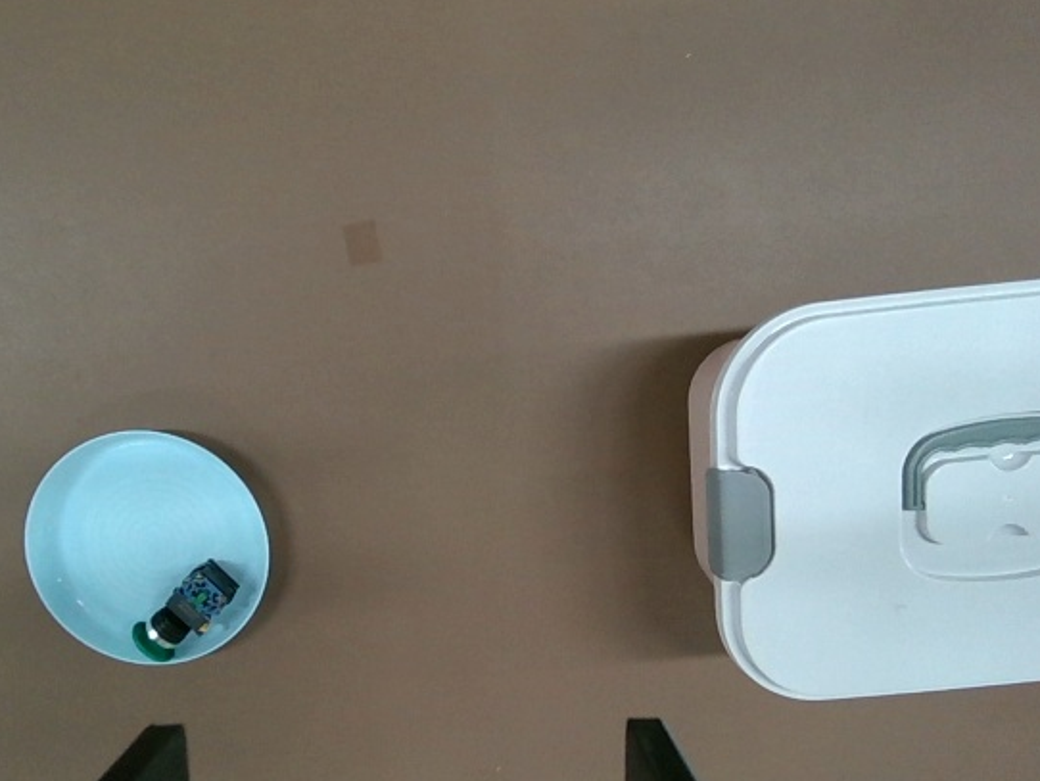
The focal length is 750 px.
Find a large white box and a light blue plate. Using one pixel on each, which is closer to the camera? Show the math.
Large white box: at (875, 561), depth ≈ 43.1 cm
Light blue plate: at (108, 524), depth ≈ 57.7 cm
Depths: 43.1 < 57.7
Closer to the camera: large white box
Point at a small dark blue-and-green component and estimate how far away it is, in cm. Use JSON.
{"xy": [190, 605], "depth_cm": 55.7}
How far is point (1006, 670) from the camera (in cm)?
44.3
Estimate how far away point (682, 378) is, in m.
0.563
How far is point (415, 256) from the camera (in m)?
0.547
